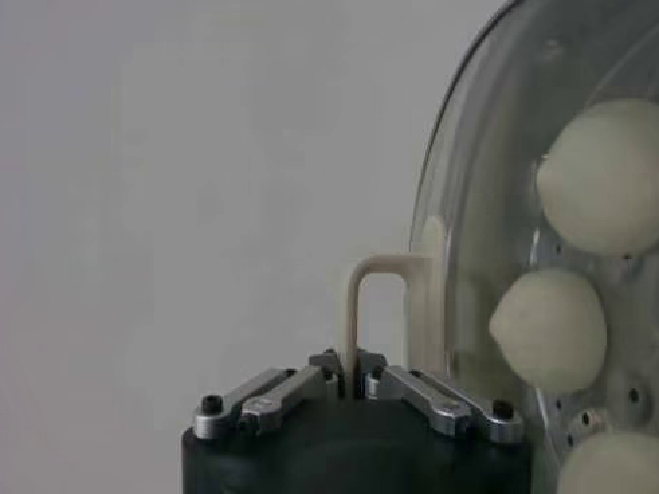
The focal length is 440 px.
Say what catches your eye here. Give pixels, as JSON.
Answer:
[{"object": "matt cream handle", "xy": [350, 309]}, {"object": "baozi", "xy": [611, 175]}]

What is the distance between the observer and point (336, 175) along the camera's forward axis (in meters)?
0.499

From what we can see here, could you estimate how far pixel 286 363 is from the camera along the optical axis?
49.2cm

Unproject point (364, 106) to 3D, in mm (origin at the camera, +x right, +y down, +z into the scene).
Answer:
(39, -158, 498)

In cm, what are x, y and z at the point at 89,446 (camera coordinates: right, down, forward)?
(-26.8, 22.2, 48.6)

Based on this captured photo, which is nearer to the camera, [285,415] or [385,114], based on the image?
[285,415]

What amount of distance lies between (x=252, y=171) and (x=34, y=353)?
31.7 cm

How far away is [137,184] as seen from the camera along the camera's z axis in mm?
488

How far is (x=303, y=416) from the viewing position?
0.160m

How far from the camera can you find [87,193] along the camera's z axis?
48.5 cm

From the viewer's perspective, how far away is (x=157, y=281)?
1.606 ft

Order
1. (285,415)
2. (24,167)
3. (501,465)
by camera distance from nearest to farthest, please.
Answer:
(501,465) < (285,415) < (24,167)

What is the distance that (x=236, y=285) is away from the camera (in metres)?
0.495

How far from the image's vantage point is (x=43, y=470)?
0.487m

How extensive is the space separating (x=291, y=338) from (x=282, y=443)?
35.3 cm

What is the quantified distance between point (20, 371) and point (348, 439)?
1.624 ft

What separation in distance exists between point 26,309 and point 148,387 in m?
0.161

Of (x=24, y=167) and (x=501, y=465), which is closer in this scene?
(x=501, y=465)
